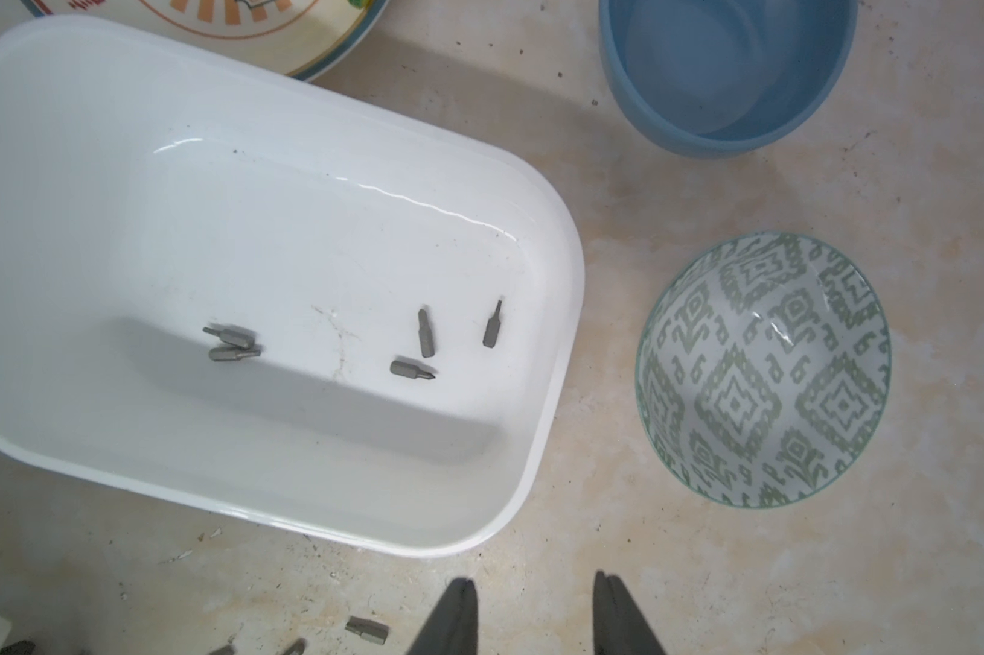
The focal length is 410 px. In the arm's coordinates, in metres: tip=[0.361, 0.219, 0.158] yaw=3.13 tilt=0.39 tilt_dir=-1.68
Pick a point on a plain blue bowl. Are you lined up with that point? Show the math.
Plain blue bowl: at (727, 62)
Spot straight below the gripper: (543, 460)
Gap right in the image ≈ 0.101 m
Gap up in the image ≈ 0.187 m
Image right, in the arm's axes = (cos(yaw), sin(yaw)) = (cos(3.13), sin(3.13)) = (-1.000, 0.012)
Image up, in the arm's axes = (-sin(yaw), cos(yaw)) = (-0.012, -1.000)
Move = gap right × image right + gap up × image up = 0.101 × (-1.000, 0.012) + 0.187 × (-0.012, -1.000) = (-0.103, -0.186) m
New position = tip + move = (0.361, 0.219) + (-0.103, -0.186) = (0.258, 0.033) m
Distance to move = √((-0.103)² + (-0.186)²) = 0.213 m
Lined up (within 0.02 m)? 0.213 ≥ 0.02, so no
